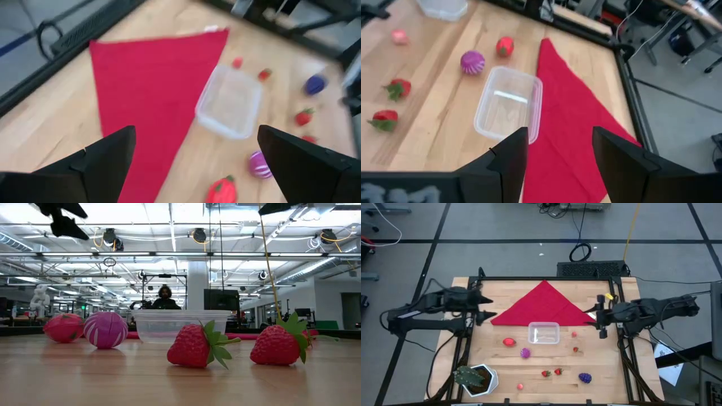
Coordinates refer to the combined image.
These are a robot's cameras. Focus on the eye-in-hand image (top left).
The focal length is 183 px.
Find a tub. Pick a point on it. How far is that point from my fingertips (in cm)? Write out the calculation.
Where the fingertips would meet: at (198, 135), depth ≈ 11.0 cm
Tub: at (231, 101), depth ≈ 45.8 cm
Ahead = object depth - fingertip depth = 45.8 - 11.0 = 34.8 cm
Right of the fingertips ≈ 11.3 cm
Down from the fingertips ≈ -2.3 cm
Total distance = √(ahead² + right² + down²) = √(34.8² + 11.3² + (-2.3)²) = 36.7 cm
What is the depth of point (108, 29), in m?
0.503
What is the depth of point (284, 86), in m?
0.534
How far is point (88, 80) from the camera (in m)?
0.403
